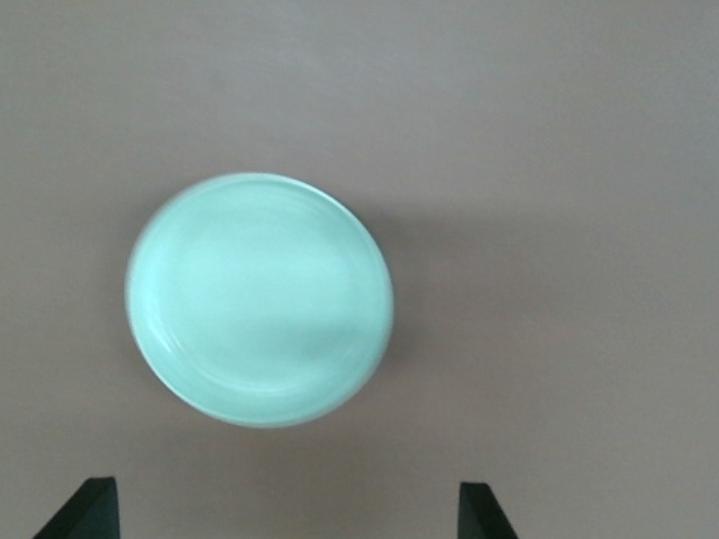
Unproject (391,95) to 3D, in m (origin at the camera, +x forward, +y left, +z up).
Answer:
(0.434, -0.023, 0.129)

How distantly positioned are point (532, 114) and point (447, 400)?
0.779 feet

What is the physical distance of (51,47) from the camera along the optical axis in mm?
413

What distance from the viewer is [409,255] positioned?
0.460m

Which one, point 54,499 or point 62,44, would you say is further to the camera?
point 54,499

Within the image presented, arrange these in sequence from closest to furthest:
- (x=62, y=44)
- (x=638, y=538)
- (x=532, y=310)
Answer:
(x=62, y=44)
(x=532, y=310)
(x=638, y=538)

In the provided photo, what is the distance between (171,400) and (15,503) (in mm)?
176

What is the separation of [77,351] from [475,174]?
0.350 m

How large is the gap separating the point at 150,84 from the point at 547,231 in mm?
322

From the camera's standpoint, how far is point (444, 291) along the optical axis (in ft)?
1.535

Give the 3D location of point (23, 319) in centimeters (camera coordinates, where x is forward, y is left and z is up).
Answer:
(45.5, 27.4, -4.1)

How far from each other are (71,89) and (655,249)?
46.5 centimetres

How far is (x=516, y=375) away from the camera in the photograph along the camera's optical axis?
1.595 ft

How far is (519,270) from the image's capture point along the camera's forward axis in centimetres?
46.7

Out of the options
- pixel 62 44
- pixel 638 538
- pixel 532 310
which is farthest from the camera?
pixel 638 538

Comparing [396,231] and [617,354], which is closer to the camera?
[396,231]

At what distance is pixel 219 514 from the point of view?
1.644 ft

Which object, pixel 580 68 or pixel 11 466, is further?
pixel 11 466

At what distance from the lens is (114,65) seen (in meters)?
0.419

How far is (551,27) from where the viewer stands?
429mm

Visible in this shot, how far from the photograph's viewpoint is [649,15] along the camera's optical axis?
0.431 m

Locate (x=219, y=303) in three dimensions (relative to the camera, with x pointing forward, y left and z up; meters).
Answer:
(0.456, 0.111, -0.027)

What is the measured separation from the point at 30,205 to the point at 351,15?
0.283 meters
